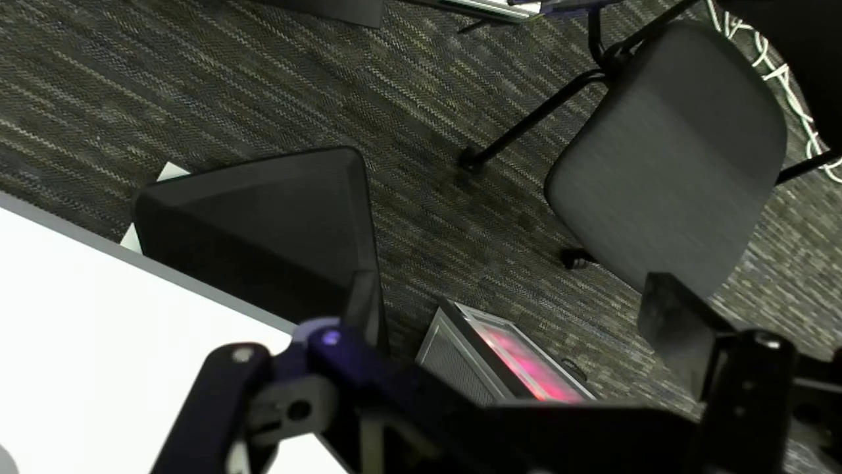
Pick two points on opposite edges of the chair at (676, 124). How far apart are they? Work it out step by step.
Actual size ≈ 43.8 cm
Opposite edges: (575, 235), (741, 55)
Size in the image = √((741 − 575)² + (235 − 55)²) = 245 px
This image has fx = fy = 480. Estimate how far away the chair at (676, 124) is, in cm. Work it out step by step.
Distance = focal length × actual size ÷ size in the image = 480 × 43.8 ÷ 245 = 85.8 cm
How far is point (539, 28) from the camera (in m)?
1.233
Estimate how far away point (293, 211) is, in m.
1.130
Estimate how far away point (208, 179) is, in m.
1.042
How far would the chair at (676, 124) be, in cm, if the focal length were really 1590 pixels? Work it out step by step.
Distance = focal length × actual size ÷ size in the image = 1590 × 43.8 ÷ 245 = 284.3 cm
